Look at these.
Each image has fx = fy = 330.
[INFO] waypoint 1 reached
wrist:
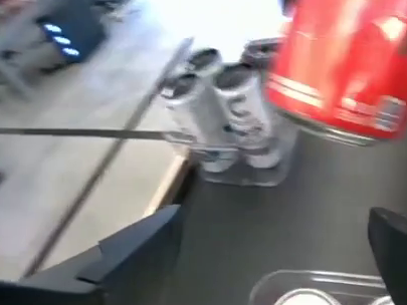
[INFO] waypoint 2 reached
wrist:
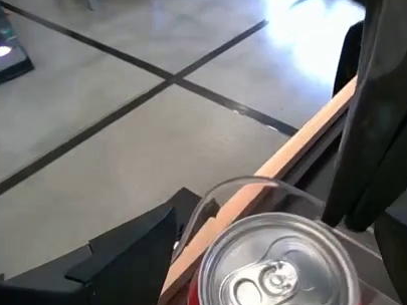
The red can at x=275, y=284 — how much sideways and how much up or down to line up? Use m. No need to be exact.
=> Left: 0.00 m, down: 0.02 m
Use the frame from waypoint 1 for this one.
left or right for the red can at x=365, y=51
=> Right
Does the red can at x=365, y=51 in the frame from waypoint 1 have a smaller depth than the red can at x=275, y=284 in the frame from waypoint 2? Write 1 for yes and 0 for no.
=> 0
